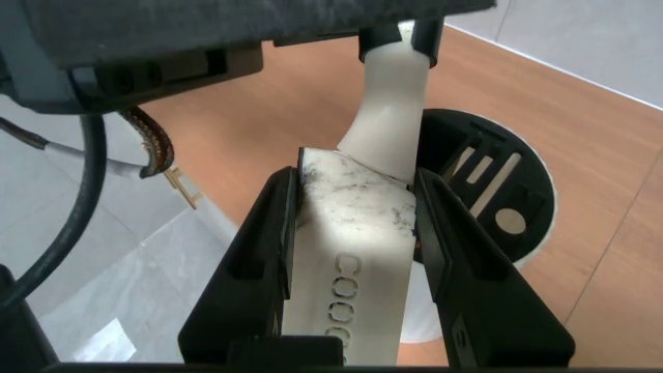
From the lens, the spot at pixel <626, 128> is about 54.8 centimetres away.
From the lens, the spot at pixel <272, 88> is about 66.6 centimetres away.
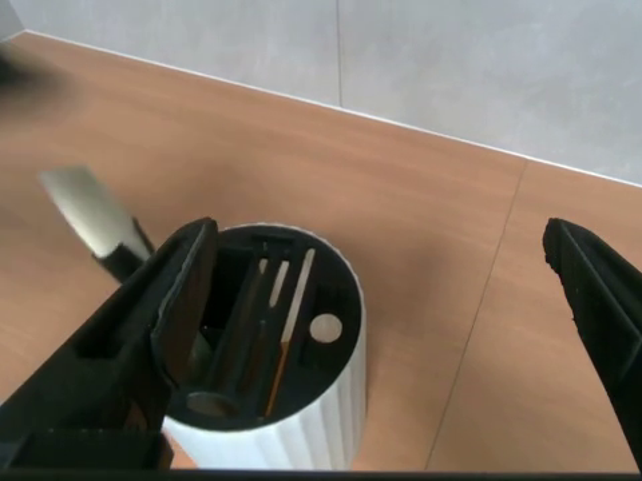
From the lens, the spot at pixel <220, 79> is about 87.7 centimetres away.
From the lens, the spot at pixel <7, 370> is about 51.4 centimetres away.
